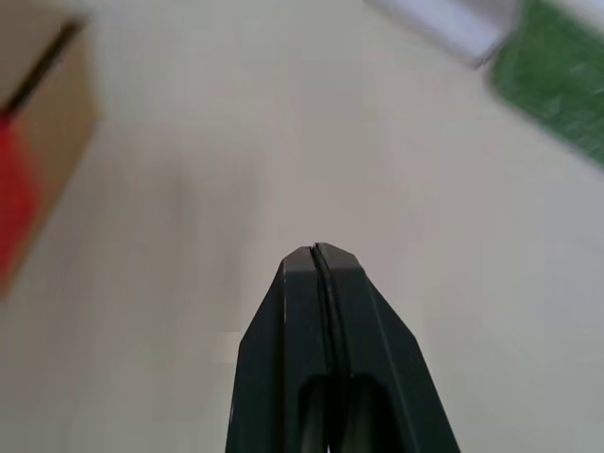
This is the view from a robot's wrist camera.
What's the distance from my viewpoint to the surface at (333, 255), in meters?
0.080
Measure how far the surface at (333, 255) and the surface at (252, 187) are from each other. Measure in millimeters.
107
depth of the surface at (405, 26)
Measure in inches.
11.2
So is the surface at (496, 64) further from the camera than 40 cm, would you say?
No
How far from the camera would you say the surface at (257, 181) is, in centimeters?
18.3
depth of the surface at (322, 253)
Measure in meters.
0.082
